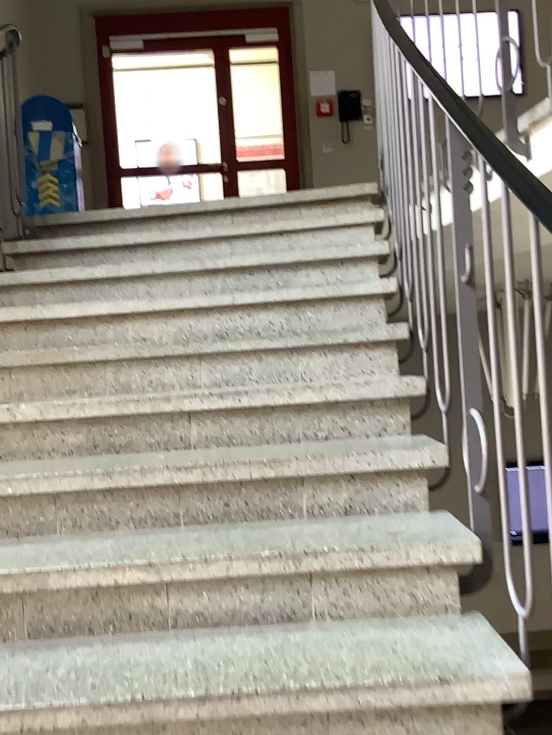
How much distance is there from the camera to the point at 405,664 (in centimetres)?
150

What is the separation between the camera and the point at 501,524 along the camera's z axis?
5.38ft

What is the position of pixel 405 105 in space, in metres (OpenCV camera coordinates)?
(0.41, -0.83, 2.76)

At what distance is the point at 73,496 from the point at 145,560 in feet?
1.26

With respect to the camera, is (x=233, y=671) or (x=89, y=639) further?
(x=89, y=639)

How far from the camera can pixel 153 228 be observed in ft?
12.0

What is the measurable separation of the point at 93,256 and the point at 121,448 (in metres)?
1.47

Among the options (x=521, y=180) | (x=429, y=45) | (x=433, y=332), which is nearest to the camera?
(x=521, y=180)

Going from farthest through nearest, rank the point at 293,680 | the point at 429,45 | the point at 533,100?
the point at 429,45 > the point at 533,100 > the point at 293,680

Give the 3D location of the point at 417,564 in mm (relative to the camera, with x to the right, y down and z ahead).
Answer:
(289, 403, 1733)

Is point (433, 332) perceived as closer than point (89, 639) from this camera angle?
No

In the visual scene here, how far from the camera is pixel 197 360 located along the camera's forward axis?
8.76 feet

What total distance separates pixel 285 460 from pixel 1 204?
248cm

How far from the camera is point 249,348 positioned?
2698 mm

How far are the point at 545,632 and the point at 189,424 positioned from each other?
1.21 m

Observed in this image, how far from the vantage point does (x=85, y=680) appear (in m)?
1.54

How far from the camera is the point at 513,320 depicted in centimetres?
154

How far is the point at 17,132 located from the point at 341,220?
1669mm

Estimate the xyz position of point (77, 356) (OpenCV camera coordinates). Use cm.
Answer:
(-64, -4, 274)

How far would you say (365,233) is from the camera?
3.44 meters

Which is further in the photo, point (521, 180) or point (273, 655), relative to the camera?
point (273, 655)

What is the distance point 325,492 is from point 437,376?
0.41 m

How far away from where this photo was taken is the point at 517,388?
153 cm
